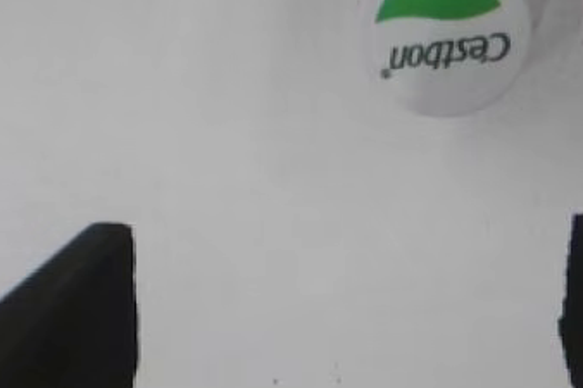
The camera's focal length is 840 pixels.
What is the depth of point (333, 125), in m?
0.17
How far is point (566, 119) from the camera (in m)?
0.16
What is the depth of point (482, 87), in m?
0.15
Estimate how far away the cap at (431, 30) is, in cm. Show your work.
True span: about 2.9 cm
Edges: (366, 30), (530, 30)
Span in the image = 530 - 366 = 164 px
Depth = focal length * true span / span in the image = 840 * 2.9 / 164 = 14.9 cm
